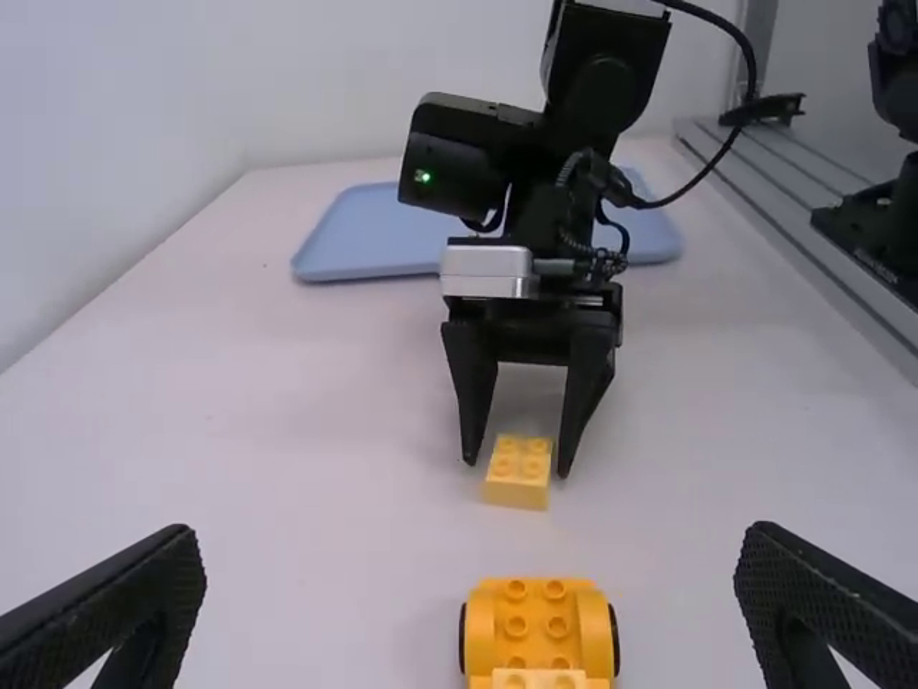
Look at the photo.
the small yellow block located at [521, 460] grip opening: 1.2 inches
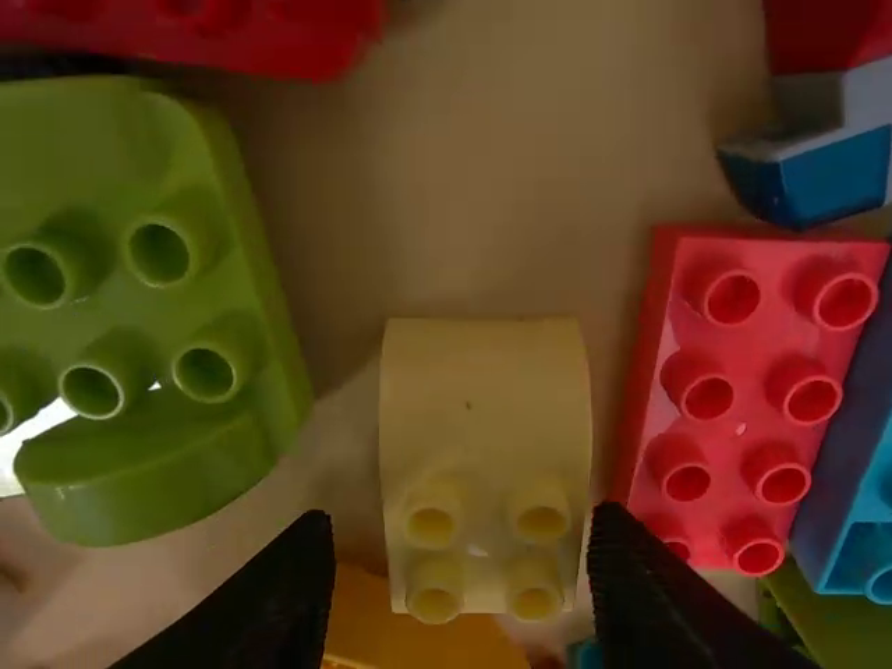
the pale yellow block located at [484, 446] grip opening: 1.2 inches
